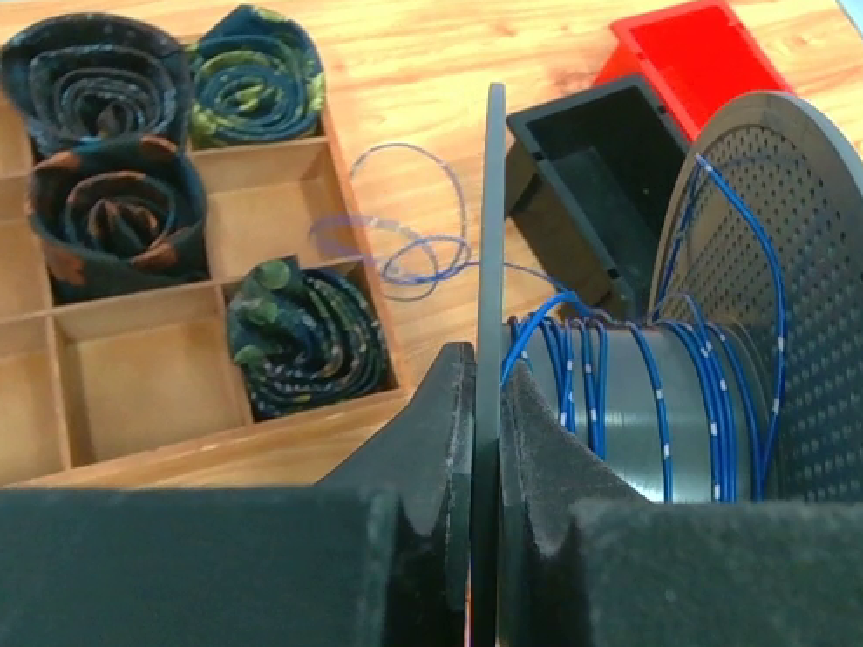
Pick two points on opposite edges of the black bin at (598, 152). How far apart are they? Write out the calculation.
Real size ~ 14.4 cm
Edge pixels: (559, 281), (610, 82)
Apparent size = sqrt((610 - 559)**2 + (281 - 82)**2) = 205 px
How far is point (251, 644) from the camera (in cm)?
3.0
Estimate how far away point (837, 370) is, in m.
0.13
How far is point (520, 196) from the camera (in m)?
0.51
